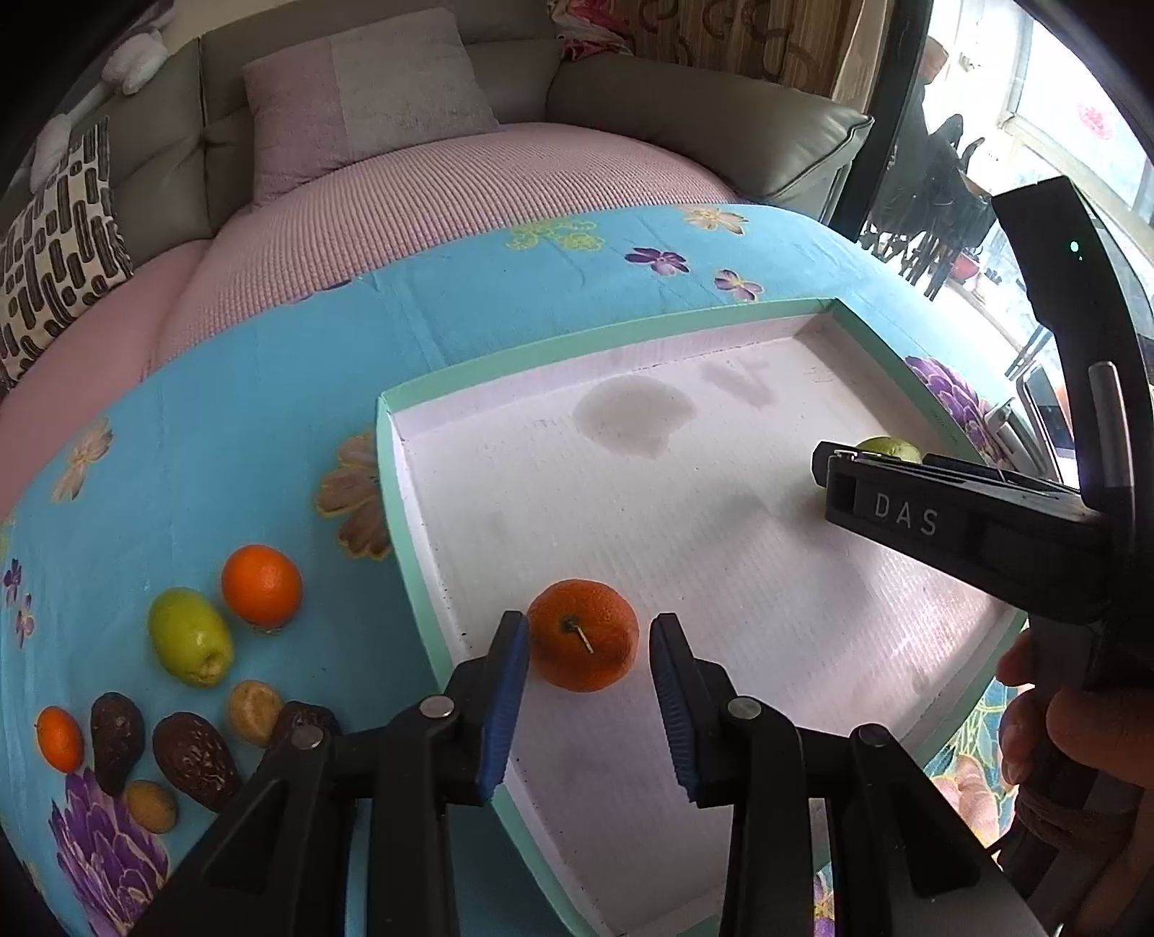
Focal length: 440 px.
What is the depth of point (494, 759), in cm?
7.0
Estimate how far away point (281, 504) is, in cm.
17.9
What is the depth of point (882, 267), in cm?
36.1
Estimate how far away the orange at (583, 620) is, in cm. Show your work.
True span: about 3.5 cm
Opposite edges: (583, 580), (583, 691)
Span in the image = 691 - 580 = 111 px
Distance from the camera = focal length * true span / span in the image = 440 * 3.5 / 111 = 13.9 cm
